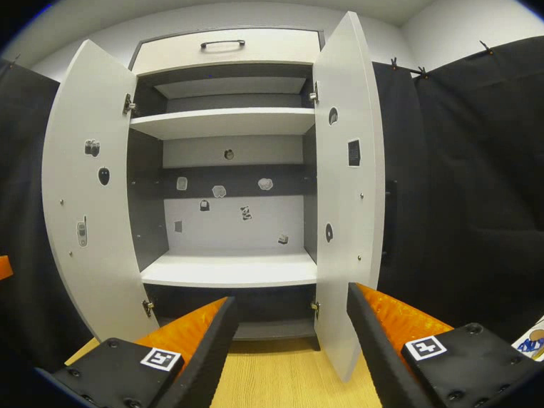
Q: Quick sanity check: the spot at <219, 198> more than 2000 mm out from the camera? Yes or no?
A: No
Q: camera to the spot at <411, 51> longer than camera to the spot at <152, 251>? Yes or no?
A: Yes
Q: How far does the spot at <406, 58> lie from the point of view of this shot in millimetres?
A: 1070 mm
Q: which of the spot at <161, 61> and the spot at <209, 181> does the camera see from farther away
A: The spot at <209, 181>
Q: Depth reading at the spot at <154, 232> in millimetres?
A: 691 mm
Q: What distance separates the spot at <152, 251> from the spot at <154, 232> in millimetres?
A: 72 mm
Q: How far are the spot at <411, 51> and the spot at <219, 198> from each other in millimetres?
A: 1782 mm
